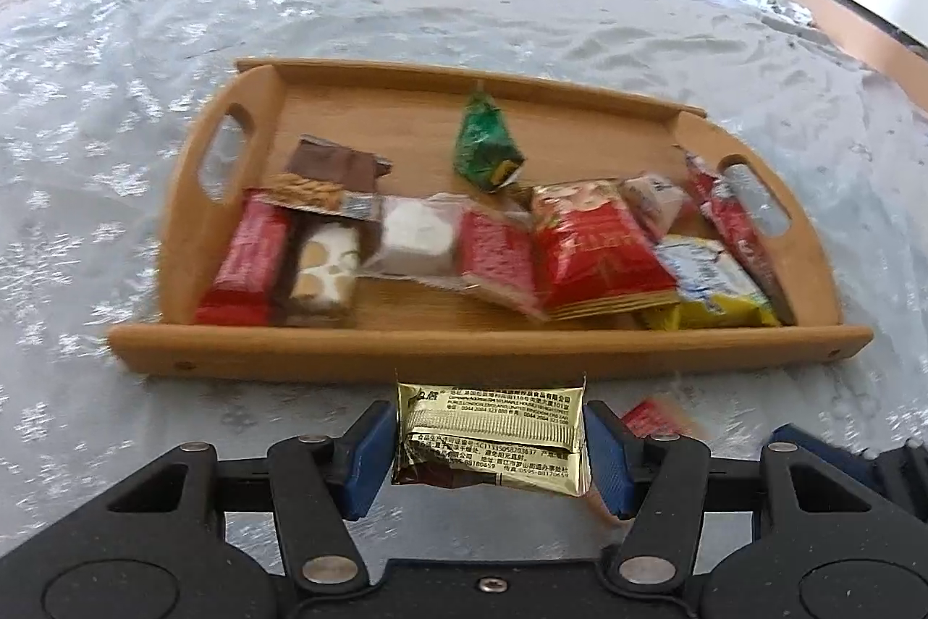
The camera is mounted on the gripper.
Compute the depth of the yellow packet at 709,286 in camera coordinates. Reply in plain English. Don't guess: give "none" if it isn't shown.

The distance between the lens and the yellow packet at 709,286 is 24.9 centimeters.

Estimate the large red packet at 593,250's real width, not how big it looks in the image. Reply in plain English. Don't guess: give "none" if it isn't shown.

Edge to edge, the large red packet at 593,250 spans 5.3 centimeters.

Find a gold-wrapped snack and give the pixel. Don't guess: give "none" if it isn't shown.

491,433

